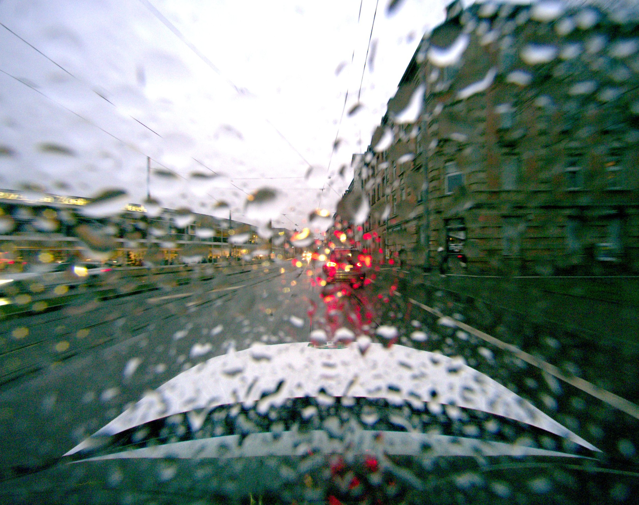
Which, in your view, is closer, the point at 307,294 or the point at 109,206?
the point at 307,294

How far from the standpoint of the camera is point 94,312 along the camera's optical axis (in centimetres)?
622

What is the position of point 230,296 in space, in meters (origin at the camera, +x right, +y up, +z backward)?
(-3.31, -1.56, -8.42)

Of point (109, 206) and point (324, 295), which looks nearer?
point (324, 295)

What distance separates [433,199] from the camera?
1592cm

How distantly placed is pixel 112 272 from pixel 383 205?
24.7 meters

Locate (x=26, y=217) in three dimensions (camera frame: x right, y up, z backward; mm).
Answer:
(-25837, 2895, -20755)

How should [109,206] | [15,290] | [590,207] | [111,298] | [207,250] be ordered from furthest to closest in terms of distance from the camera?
[207,250], [109,206], [590,207], [15,290], [111,298]

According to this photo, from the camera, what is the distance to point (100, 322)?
543cm

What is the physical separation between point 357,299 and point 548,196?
13.9m

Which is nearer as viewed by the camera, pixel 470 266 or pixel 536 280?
pixel 536 280

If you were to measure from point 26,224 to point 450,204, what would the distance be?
1348 inches

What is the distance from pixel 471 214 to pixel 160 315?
51.8ft

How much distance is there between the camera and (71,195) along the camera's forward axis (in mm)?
22698

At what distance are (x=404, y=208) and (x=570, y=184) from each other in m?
10.8

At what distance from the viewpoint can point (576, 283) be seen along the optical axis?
992 cm

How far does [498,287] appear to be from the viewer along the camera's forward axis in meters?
9.36

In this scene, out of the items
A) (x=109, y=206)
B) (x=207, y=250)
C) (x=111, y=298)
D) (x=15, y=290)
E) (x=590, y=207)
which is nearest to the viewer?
(x=111, y=298)

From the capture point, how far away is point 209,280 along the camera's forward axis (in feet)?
45.1

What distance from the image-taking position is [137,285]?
37.4ft

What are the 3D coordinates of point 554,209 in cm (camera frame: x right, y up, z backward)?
(1384, 247, -1438)

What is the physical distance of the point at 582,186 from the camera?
14623mm

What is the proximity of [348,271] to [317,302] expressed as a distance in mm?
1734
